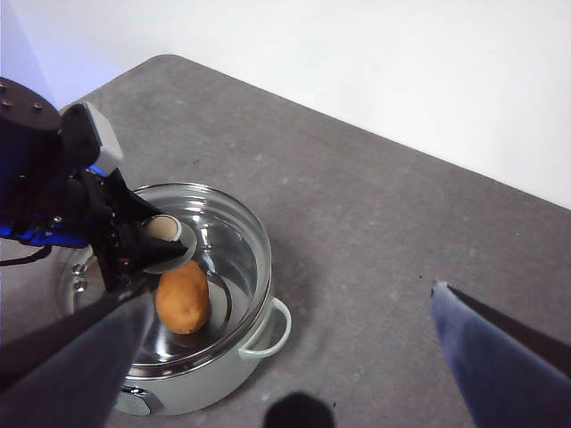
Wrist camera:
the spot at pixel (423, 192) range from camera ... 0.75 meters
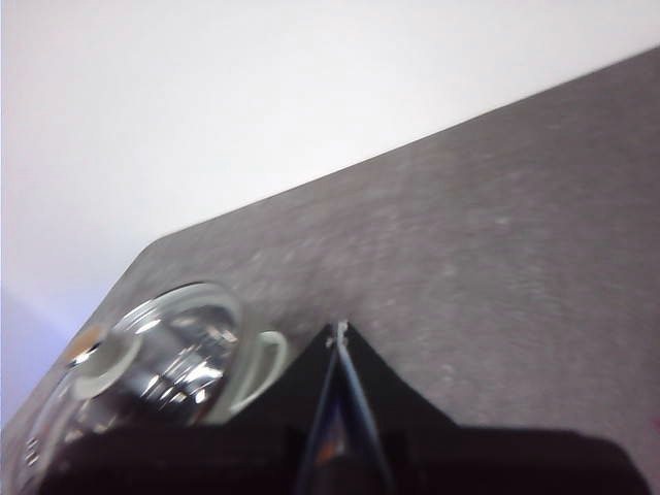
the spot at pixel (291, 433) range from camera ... 0.06 meters
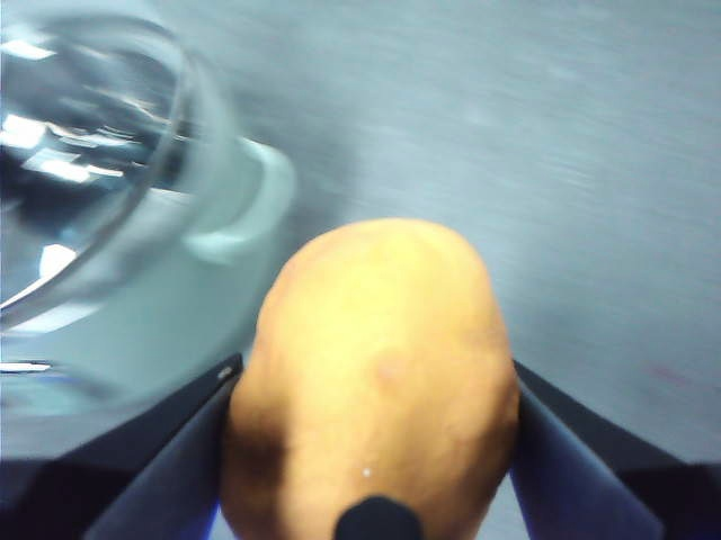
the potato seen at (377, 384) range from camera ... 0.08 meters
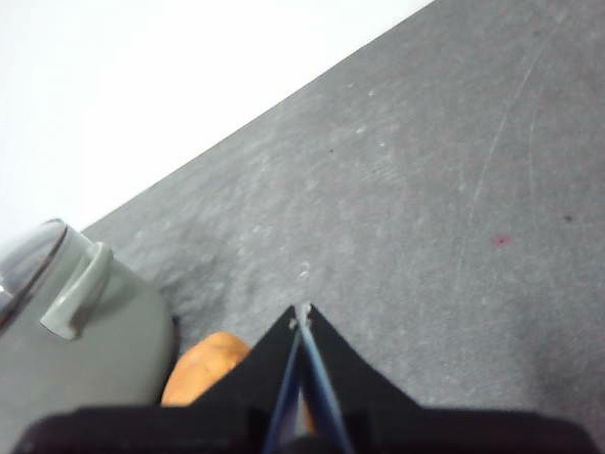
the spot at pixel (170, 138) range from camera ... 0.86 meters
